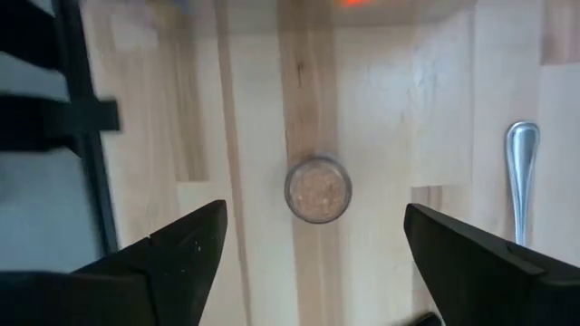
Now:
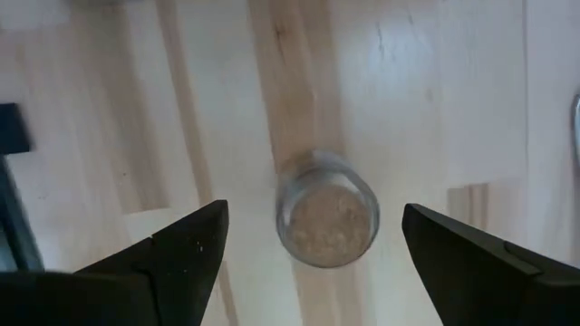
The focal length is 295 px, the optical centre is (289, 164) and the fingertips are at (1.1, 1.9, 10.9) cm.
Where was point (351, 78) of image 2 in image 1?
[346, 100]
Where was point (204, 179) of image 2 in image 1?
[235, 162]
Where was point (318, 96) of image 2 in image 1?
[322, 111]
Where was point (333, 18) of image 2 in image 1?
[338, 59]
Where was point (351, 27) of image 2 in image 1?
[349, 66]
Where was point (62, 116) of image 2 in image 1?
[143, 111]
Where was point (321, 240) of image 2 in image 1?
[312, 202]
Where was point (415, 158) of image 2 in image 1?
[389, 162]
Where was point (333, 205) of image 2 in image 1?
[321, 179]
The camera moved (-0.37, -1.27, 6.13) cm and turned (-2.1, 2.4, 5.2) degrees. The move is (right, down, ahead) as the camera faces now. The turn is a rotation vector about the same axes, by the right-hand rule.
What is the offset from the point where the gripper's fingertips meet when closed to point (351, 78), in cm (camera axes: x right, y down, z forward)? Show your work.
Same point in image 1: (346, 100)
Lens distortion: small
Corrected for the turn = (346, 100) rotated by (2.1, -2.4, -5.2) degrees = (327, 85)
Disparity in x = 327 - 351 = -24 px
Pixels from centre = 327 - 289 = 38 px
Depth = (focal length * move right - pixels from centre * move ahead) / disparity = (295 * (-0.37) - 38 * 6.13) / (-24) = (-109.15 - 232.94) / (-24) = -342.09 / (-24) = 14.3 cm
Right of the camera = (x - centre x) * depth / focal length = (351 - 289) * 14.3 / 295 = 3.0 cm
Down from the camera = (y - centre y) * depth / focal length = (78 - 164) * 14.3 / 295 = -4.2 cm
From the fingertips = (right, down, depth) - fingertips = (3.0, -4.2, 14.3) - (1.1, 1.9, 10.9) = (1.9, -6.1, 3.4) cm
Would the fingertips close on that exact spot? no
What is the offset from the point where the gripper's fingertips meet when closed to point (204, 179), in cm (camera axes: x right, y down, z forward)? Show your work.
Same point in image 1: (235, 162)
Lens distortion: small
Corrected for the turn = (235, 162) rotated by (2.1, -2.4, -5.2) degrees = (222, 157)
Disparity in y = 157 - 179 = -22 px
Pixels from centre = 157 - 164 = -7 px
Depth = (focal length * move down - pixels from centre * move ahead) / disparity = (295 * (-1.27) - (-7) * 6.13) / (-22) = (-374.65 - (-42.91)) / (-22) = -331.74 / (-22) = 15.1 cm
Right of the camera = (x - centre x) * depth / focal length = (204 - 289) * 15.1 / 295 = -4.4 cm
Down from the camera = (y - centre y) * depth / focal length = (179 - 164) * 15.1 / 295 = 0.8 cm
From the fingertips = (right, down, depth) - fingertips = (-4.4, 0.8, 15.1) - (1.1, 1.9, 10.9) = (-5.5, -1.1, 4.2) cm
Would the fingertips close on that exact spot? no
